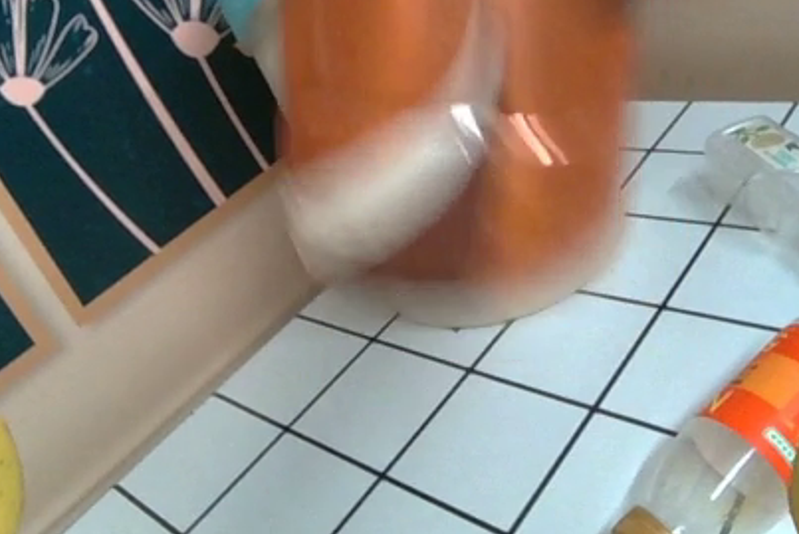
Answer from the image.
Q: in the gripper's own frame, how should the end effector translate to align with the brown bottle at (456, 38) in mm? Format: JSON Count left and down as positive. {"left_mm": -7, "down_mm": -40}
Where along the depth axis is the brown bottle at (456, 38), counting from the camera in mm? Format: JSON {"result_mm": 110}
